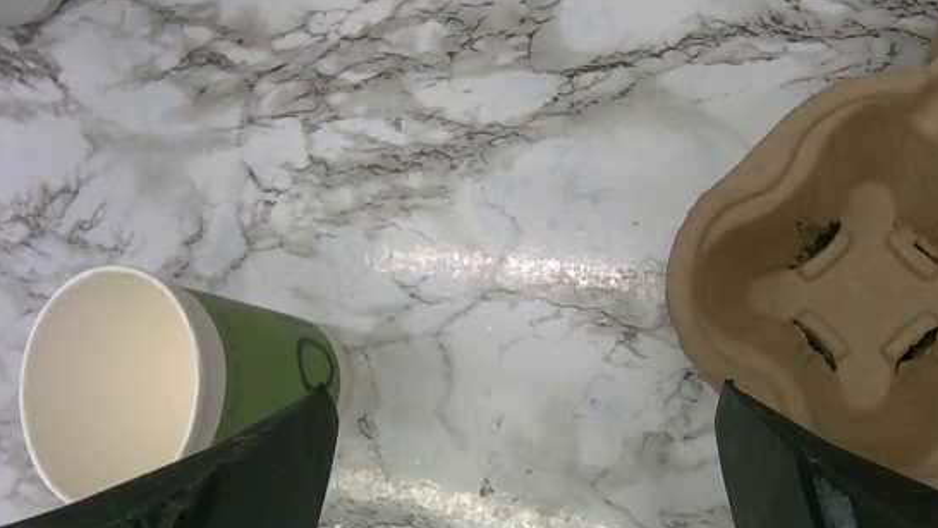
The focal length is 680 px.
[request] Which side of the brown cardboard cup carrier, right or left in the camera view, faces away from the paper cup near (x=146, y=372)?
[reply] right
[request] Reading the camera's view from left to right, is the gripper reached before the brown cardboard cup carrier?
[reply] yes
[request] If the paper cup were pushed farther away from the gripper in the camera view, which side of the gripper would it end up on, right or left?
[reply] left
